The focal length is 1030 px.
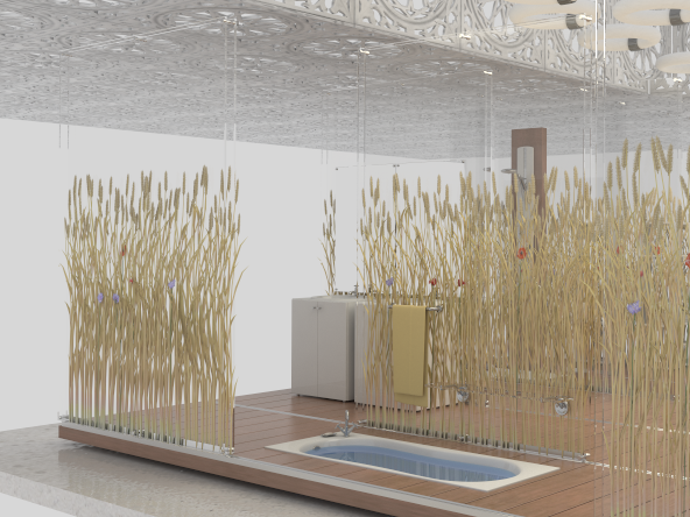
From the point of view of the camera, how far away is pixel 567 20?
5948 millimetres

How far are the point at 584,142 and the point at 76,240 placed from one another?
11.7 feet

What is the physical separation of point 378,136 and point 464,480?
246 centimetres

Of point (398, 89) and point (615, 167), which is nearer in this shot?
point (615, 167)

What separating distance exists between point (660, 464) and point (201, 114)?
347cm

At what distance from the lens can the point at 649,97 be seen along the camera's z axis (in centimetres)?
424

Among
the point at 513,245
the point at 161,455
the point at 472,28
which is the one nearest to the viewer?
the point at 513,245

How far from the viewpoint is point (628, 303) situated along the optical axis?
14.2 feet

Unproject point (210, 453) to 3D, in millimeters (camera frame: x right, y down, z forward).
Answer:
(-804, 1171, 6307)

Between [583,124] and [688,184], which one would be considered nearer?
[688,184]

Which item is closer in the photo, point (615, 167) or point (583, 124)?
point (615, 167)

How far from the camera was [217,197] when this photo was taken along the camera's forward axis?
20.4ft

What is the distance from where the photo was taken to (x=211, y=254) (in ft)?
20.5

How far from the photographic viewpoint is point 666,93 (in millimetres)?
4190

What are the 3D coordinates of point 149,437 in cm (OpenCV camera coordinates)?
(-123, 113, 670)

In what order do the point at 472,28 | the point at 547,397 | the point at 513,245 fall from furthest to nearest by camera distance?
the point at 472,28 > the point at 513,245 > the point at 547,397

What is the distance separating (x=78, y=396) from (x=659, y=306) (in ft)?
14.5

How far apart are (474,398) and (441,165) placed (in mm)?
1498

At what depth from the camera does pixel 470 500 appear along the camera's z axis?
5.11 meters

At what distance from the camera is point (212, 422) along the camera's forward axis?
20.5 ft

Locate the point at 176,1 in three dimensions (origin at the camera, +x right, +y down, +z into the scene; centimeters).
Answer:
(-106, -163, 661)

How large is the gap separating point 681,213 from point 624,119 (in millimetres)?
485

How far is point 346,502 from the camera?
5518 millimetres
